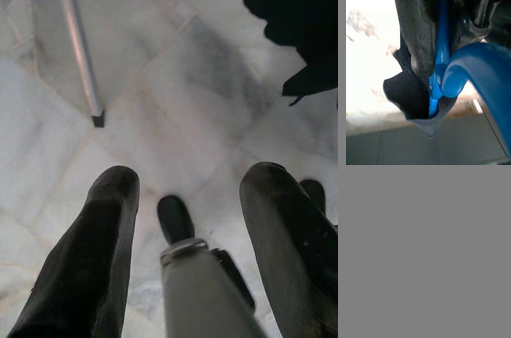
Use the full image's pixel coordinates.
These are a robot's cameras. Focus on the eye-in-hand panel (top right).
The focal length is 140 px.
Range to the point at (460, 67)? (Unit: cm) Digits only. 6.5
The point at (358, 96) is how far from the camera? (Unit: cm) Digits only. 104.1
I'm trying to tell which is farther from the camera, the point at (431, 102) or the point at (452, 82). point at (431, 102)
For this image, is the point at (477, 69) less than 13 cm away from the camera? Return a boolean. True
Given the point at (392, 46) and the point at (447, 104), return the one farther from the camera. point at (392, 46)
what is distance between the point at (431, 102) and the point at (477, 69)
(Unit: cm) Digits only. 6.2
The point at (447, 104) from the point at (392, 46), distance? (Unit: cm) Digits only. 77.3
